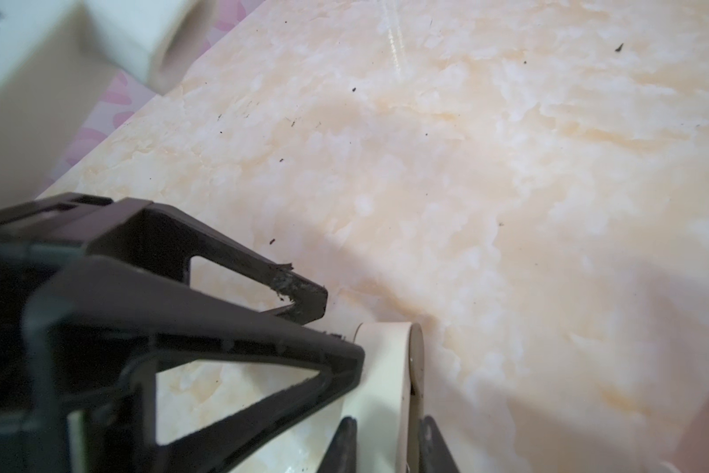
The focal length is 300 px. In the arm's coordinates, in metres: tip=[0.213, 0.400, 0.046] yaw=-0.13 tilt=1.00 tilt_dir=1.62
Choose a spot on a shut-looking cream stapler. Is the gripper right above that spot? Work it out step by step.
Shut-looking cream stapler: pixel (384, 366)
Spot straight below the gripper: (386, 434)
Error right in the picture: about -0.002 m
Error up in the picture: about 0.020 m
Picture right, in the arm's axes = (cos(yaw), sin(yaw)) = (cos(-0.13), sin(-0.13)) = (0.992, -0.130)
Picture up, in the arm's axes = (-sin(yaw), cos(yaw)) = (0.130, 0.992)
Move = error right * picture right + error up * picture up = -0.002 * (0.992, -0.130) + 0.020 * (0.130, 0.992) = (0.001, 0.020) m
New position = tip + move = (0.213, 0.400) + (0.001, 0.020) = (0.214, 0.420) m
Length of the move = sqrt(0.001^2 + 0.020^2) = 0.02002 m
Lined up (within 0.02 m)? 0.02002 >= 0.02, so no
